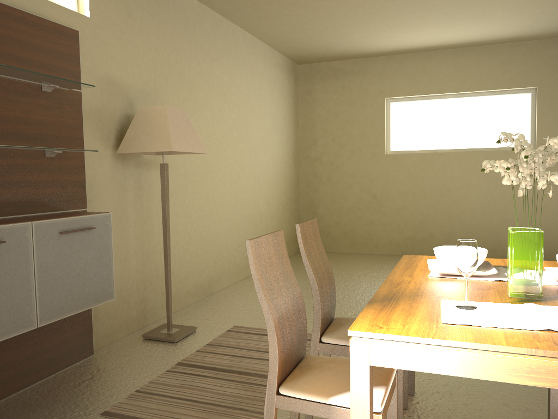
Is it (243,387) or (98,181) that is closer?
(243,387)

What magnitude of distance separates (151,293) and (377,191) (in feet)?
14.1

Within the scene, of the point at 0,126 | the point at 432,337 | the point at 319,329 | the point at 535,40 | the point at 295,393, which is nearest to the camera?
the point at 432,337

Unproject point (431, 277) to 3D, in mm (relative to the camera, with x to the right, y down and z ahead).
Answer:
(678, 302, 2151)

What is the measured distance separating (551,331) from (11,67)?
105 inches

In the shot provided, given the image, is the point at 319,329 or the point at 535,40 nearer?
the point at 319,329

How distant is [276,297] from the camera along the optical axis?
6.13 feet

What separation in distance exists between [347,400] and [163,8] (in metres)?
3.77

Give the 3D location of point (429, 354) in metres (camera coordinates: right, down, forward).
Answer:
(0.43, 0.41, 1.37)

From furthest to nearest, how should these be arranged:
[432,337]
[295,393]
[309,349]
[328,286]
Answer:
1. [309,349]
2. [328,286]
3. [295,393]
4. [432,337]

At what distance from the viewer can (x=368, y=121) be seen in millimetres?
7367

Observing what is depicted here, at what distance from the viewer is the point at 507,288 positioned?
1.85m

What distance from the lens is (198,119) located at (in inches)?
190

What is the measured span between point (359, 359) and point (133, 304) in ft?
9.40

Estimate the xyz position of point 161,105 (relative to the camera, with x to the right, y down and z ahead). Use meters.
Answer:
(-1.04, -0.92, 4.24)

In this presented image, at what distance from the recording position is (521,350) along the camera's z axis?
1.28 metres

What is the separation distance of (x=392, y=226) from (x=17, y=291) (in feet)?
18.9

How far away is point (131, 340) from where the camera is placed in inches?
148

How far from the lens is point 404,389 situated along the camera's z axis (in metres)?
2.57

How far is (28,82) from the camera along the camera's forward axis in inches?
114

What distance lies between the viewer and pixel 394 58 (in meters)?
7.16

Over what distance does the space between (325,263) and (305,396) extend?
929mm
